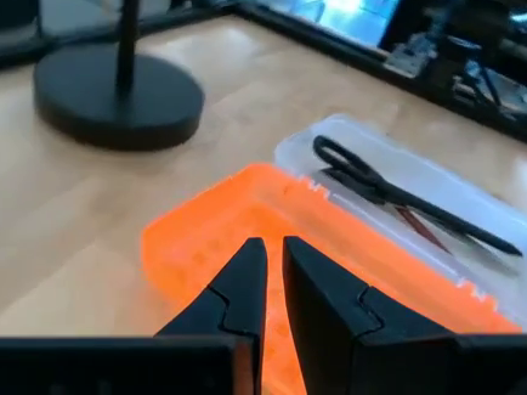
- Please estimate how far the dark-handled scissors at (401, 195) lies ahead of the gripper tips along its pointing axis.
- That'd be 22.9 cm.
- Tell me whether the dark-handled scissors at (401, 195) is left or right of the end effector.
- Right for the dark-handled scissors at (401, 195).
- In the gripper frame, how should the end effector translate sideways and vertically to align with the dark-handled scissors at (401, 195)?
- Move 13.8 cm to the right and 7.6 cm down.
